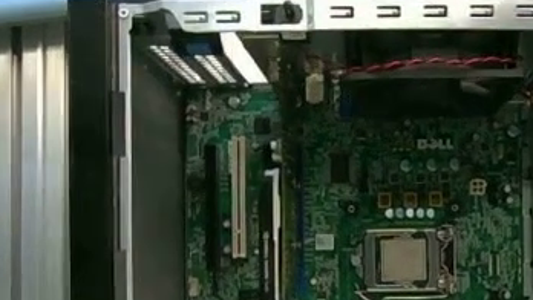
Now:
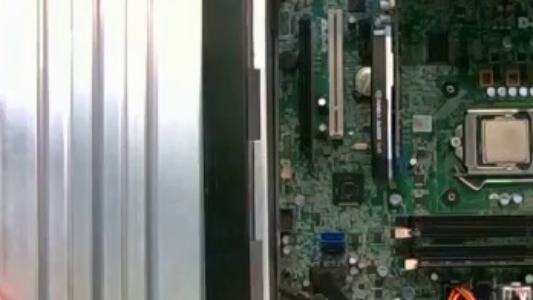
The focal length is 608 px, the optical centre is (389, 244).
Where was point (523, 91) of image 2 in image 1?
[420, 212]
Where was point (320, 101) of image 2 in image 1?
[225, 222]
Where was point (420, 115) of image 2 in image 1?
[322, 234]
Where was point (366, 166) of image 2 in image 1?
[271, 283]
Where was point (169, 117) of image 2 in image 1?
hidden
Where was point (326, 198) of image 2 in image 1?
out of view
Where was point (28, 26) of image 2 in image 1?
out of view
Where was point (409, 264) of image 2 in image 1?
out of view
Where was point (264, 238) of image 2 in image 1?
out of view
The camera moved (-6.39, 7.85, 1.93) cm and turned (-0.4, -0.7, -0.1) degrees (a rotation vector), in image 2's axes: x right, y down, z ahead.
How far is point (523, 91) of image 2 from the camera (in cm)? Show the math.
In image 1: (420, 212)
Lens distortion: small
With the camera's turn undone = (420, 212) rotated by (0.4, 0.7, 0.1) degrees = (428, 208)
Parallax in y = 208 − 91 = 117 px
Pixels from centre = 208 − 244 = -36 px
Depth = (focal length × move down − pixels from centre × move ahead) / parallax = (608 × 7.85 − (-36) × 1.93) / 117 = (4772.8 − (-69.48)) / 117 = 4842.28 / 117 = 41.4 cm
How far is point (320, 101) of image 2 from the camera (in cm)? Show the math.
In image 1: (225, 222)
Lens distortion: small
With the camera's turn undone = (225, 222) rotated by (0.4, 0.7, 0.1) degrees = (233, 218)
Parallax in y = 218 − 101 = 117 px
Pixels from centre = 218 − 244 = -26 px
Depth = (focal length × move down − pixels from centre × move ahead) / parallax = (608 × 7.85 − (-26) × 1.93) / 117 = (4772.8 − (-50.18)) / 117 = 4822.98 / 117 = 41.2 cm
